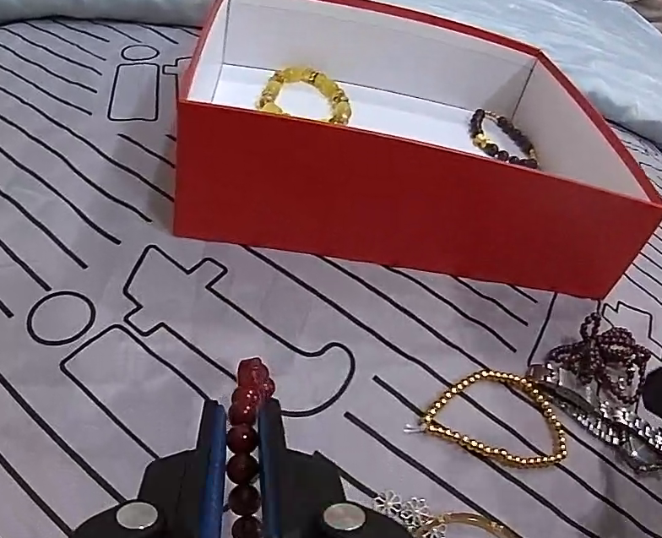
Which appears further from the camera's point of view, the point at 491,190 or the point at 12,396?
the point at 491,190

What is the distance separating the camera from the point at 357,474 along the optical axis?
0.165 meters

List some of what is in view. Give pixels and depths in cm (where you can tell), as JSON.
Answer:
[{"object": "yellow bead bracelet", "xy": [308, 91]}, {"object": "dark red bead bracelet", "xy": [246, 475]}, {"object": "open red box", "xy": [401, 214], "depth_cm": 21.1}, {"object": "flower charm", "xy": [417, 514], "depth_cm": 15.9}]

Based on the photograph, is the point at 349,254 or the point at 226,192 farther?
the point at 349,254

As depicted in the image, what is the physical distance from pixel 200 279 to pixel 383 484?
0.106 m

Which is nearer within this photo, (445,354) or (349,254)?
(445,354)

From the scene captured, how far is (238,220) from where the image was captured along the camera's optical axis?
0.210 meters

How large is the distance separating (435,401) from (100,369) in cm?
12.2

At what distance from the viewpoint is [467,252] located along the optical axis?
228mm

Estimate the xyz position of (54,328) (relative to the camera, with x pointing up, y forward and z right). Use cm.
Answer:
(-2.2, 16.8, -9.9)

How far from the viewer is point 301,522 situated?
75 millimetres

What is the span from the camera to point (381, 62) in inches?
13.52

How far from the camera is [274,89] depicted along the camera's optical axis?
12.26 inches

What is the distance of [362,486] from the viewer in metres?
0.162

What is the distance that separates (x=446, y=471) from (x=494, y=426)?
0.030m

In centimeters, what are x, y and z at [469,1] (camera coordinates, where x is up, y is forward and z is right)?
(29.3, 51.0, 16.4)

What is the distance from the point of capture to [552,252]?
0.755 ft

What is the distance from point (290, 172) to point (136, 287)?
0.074 meters
